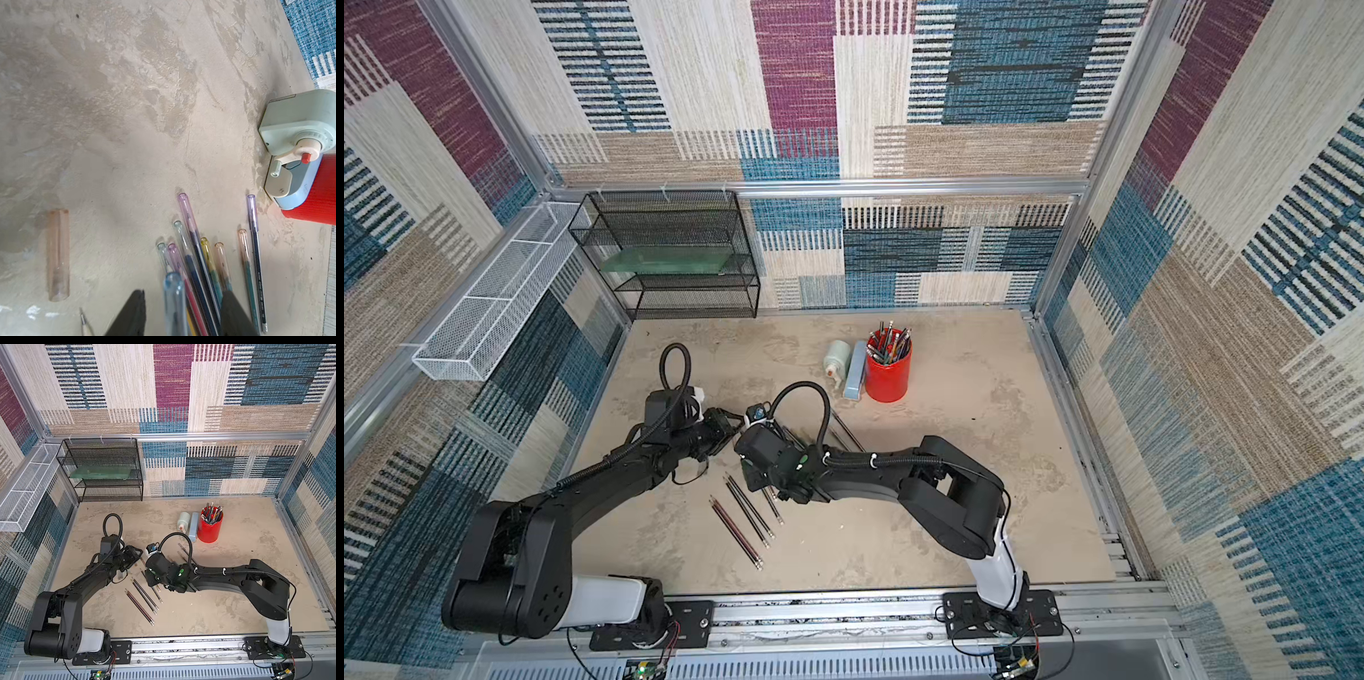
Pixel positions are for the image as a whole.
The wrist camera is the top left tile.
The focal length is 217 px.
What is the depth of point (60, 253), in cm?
12.4
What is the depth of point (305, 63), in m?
0.453
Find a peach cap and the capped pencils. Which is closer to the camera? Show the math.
Peach cap: pixel (58, 256), depth ~ 12.4 cm
Capped pencils: pixel (191, 225), depth ~ 19.5 cm
Compare the depths: 12.4 < 19.5
Answer: peach cap
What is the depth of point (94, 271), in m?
0.138
